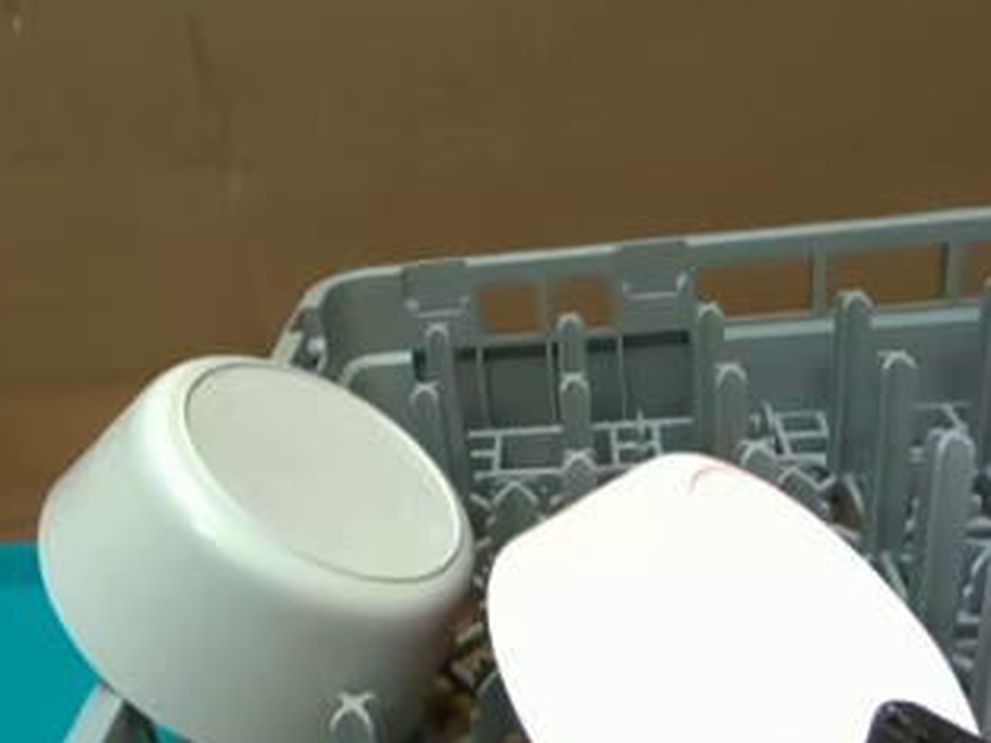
the grey-white bowl at (258, 557) width across:
102mm
the grey-white bowl at (258, 557) distance from viewpoint:
230mm
